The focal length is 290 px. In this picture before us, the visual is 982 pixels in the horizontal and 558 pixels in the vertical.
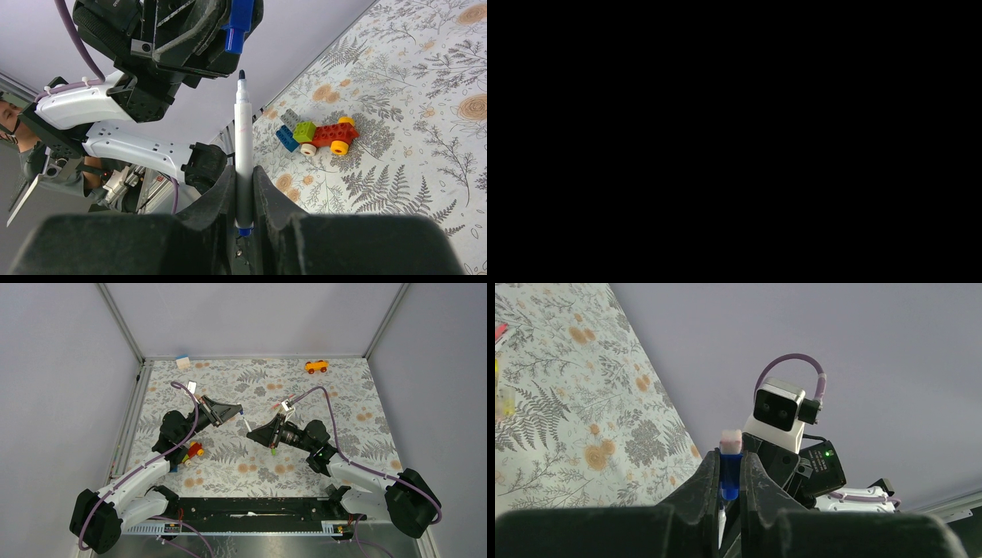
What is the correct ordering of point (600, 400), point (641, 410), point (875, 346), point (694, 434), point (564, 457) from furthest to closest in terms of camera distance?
1. point (694, 434)
2. point (875, 346)
3. point (641, 410)
4. point (600, 400)
5. point (564, 457)

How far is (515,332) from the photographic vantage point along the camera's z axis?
0.434 m

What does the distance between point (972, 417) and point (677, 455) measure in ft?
2.509

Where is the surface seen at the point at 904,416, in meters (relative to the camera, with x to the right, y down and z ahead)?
(0.442, -0.012, 0.756)

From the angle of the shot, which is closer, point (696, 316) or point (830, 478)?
point (830, 478)

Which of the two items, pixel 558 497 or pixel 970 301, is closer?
pixel 558 497

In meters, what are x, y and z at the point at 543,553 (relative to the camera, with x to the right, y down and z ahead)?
(-0.021, 0.015, 0.031)

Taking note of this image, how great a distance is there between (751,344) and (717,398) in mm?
182

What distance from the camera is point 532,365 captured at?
43.6 centimetres

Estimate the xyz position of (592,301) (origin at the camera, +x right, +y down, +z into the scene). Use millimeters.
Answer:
(-345, -281, 670)

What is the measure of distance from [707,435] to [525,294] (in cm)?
53.0

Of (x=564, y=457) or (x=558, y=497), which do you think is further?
(x=564, y=457)

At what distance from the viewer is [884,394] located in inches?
29.66

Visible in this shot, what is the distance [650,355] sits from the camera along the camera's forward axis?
83.4 centimetres

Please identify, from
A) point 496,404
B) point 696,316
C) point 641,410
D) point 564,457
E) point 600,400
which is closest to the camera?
point 496,404

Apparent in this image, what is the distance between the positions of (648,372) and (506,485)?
1.597 feet

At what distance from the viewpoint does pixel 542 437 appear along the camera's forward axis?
0.399 meters

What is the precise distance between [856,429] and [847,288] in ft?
1.207

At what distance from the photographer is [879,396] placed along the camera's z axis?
0.757m

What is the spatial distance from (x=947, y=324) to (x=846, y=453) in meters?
0.405

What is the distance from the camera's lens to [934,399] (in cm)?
73.4

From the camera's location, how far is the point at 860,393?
763mm

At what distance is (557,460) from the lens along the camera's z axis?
40.4cm
